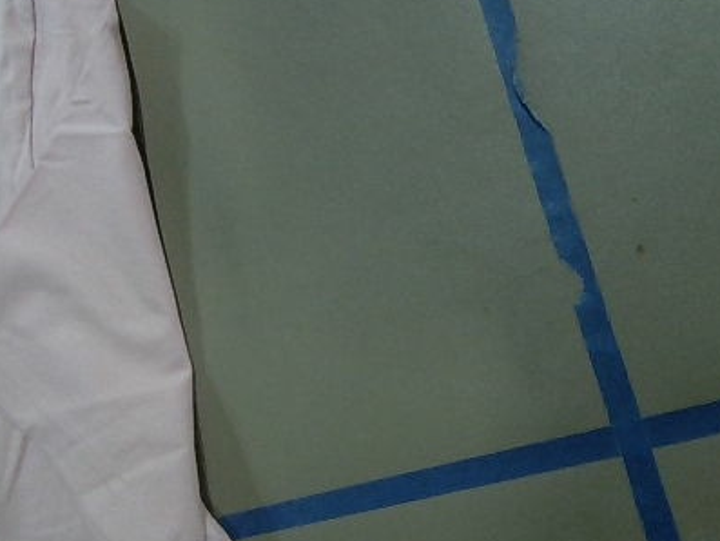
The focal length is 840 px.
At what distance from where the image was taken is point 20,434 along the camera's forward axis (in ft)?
1.182

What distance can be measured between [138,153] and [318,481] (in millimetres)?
149

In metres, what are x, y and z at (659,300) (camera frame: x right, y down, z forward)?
(0.097, 0.010, 0.276)

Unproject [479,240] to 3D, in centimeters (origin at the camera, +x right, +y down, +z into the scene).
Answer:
(4.2, -1.1, 29.6)

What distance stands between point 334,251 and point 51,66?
0.515 ft

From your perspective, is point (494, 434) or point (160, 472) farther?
point (160, 472)

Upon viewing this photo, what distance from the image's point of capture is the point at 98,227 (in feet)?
1.137

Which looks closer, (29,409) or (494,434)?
(494,434)

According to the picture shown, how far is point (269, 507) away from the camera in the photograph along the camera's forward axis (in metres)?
0.319

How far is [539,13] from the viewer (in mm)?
293

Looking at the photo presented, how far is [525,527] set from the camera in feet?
0.942

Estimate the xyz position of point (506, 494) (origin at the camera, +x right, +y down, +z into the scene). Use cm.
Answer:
(5.0, 7.6, 28.9)

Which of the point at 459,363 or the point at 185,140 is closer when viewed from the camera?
the point at 459,363

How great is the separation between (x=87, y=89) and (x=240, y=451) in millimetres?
161

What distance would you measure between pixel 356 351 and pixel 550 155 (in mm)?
99

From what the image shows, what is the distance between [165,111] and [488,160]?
0.137 metres

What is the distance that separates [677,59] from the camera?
0.277 meters

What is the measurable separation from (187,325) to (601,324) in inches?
6.23

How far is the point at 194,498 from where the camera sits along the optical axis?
31.7 cm

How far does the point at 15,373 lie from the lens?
353 millimetres

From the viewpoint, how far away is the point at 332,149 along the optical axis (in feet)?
1.038

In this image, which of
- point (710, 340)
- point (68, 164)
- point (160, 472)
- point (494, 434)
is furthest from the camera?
point (68, 164)

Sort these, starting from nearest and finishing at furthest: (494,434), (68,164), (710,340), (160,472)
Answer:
(710,340), (494,434), (160,472), (68,164)
